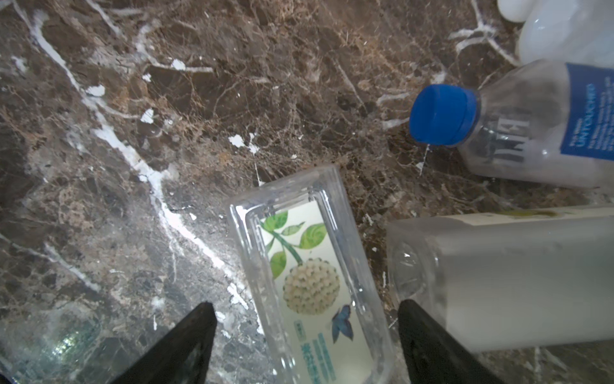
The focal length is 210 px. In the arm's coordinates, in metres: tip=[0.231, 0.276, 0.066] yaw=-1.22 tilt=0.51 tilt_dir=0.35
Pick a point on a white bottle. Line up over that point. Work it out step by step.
White bottle: at (559, 28)
Spot straight below the gripper: (304, 313)
Error right in the image ≈ 0.140 m
Error up in the image ≈ 0.134 m
Image right, in the arm's axes = (cos(yaw), sin(yaw)) = (cos(-1.22), sin(-1.22)) = (0.344, -0.939)
Image up, in the arm's axes = (-sin(yaw), cos(yaw)) = (0.939, 0.344)
Move = error right × image right + error up × image up = 0.140 × (0.344, -0.939) + 0.134 × (0.939, 0.344) = (0.174, -0.085) m
New position = tip + move = (0.231, 0.276) + (0.174, -0.085) = (0.405, 0.191) m
Length of the move = √(0.174² + (-0.085)²) = 0.194 m
Already lined up (within 0.02 m)? 0.194 ≥ 0.02, so no
